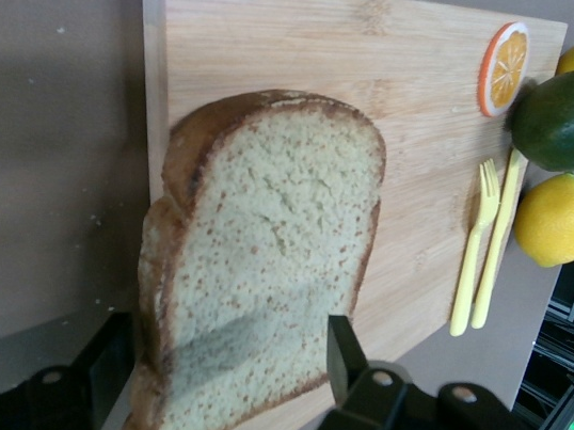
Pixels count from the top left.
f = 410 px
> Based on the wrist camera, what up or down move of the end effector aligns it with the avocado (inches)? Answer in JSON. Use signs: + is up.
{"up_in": 3.4}
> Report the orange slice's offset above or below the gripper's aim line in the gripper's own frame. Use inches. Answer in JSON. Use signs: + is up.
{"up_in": 4.9}
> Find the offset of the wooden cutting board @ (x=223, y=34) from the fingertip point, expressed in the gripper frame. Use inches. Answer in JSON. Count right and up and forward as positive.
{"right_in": -0.1, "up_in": 4.4, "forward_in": -0.5}
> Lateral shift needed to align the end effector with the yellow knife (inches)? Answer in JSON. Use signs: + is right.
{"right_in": 8.3}
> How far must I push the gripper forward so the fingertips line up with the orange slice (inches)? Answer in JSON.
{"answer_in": 4.1}
